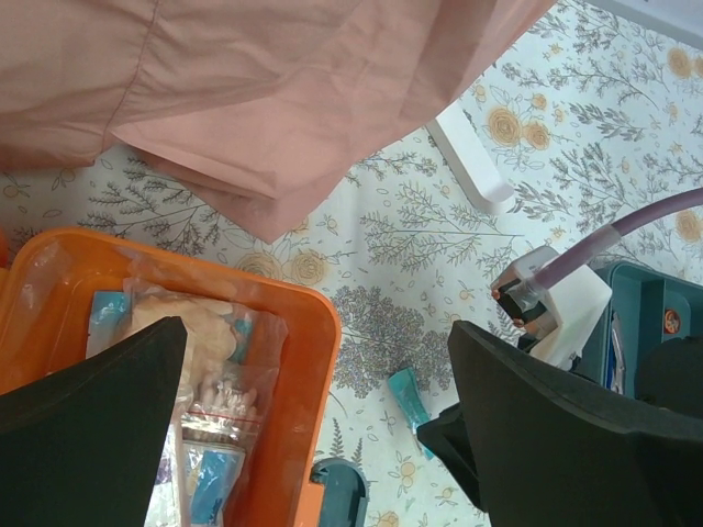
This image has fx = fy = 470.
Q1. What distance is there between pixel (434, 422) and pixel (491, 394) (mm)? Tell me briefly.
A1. The estimated distance from pixel (491, 394) to pixel (434, 422) is 243 mm.

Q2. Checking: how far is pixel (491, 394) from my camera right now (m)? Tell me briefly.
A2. The distance from the camera to pixel (491, 394) is 0.115 m.

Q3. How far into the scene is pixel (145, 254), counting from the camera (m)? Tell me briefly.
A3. Pixel (145, 254) lies at roughly 0.226 m from the camera.

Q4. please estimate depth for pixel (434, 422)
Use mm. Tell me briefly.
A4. The distance from the camera to pixel (434, 422) is 342 mm.

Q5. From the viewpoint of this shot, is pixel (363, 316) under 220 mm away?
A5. no

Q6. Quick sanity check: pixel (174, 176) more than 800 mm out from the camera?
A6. no

